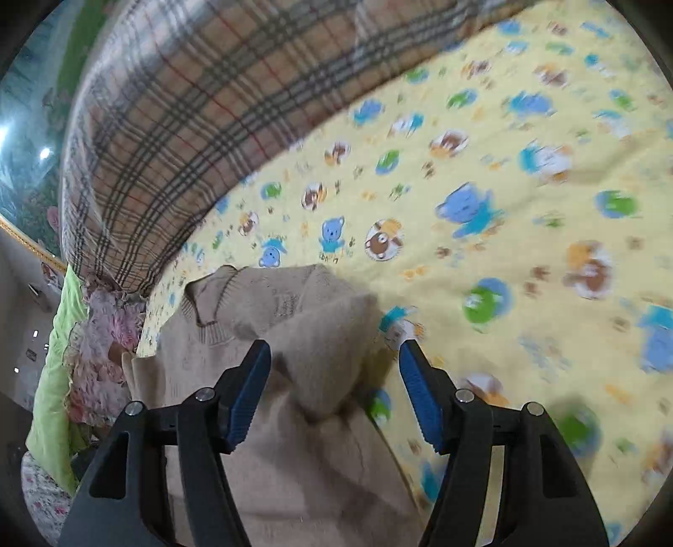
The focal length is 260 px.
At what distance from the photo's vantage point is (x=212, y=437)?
2.38 inches

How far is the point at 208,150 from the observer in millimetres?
286

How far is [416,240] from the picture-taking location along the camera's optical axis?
0.15 m

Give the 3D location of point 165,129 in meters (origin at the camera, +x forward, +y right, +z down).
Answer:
(0.238, -0.217, -0.193)

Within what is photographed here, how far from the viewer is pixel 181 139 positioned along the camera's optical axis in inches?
10.25

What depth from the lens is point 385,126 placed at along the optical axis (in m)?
0.20

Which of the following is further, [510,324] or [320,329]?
[320,329]

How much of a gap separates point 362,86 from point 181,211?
1.075ft

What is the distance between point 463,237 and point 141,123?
14.70 inches

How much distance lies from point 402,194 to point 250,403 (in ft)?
0.51

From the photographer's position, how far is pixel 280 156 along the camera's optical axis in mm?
280

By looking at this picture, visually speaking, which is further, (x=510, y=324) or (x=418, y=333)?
(x=418, y=333)

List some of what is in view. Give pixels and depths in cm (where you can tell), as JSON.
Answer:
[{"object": "green pillow", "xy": [55, 370]}, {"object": "sweater", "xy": [303, 336], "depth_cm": 13.6}]

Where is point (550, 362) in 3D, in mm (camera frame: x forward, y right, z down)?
(83, 98, 37)

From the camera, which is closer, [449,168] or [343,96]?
[449,168]

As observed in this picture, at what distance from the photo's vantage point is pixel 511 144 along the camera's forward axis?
0.386 ft

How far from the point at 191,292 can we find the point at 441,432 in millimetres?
342

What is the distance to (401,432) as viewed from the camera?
12.5cm
